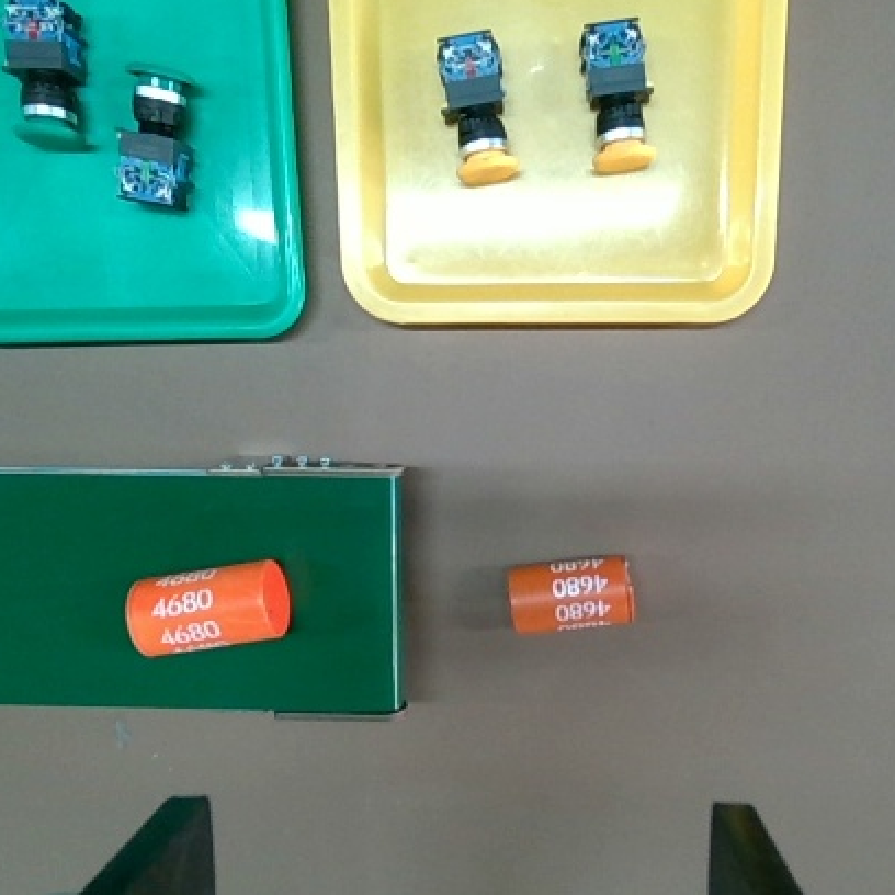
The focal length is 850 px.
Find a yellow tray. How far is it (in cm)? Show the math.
Position in the image: (667, 242)
Edges: (338, 154), (777, 154)
Size in the image = 777 - 338 = 439 px
Physical size ≈ 26.6 cm
Depth = focal length * physical size / size in the image = 850 * 26.6 / 439 = 51.5 cm
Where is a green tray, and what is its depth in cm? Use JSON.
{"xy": [20, 246], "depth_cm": 54.1}
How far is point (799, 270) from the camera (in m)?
0.540
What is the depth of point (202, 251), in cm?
54.1
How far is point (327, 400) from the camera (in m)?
0.560
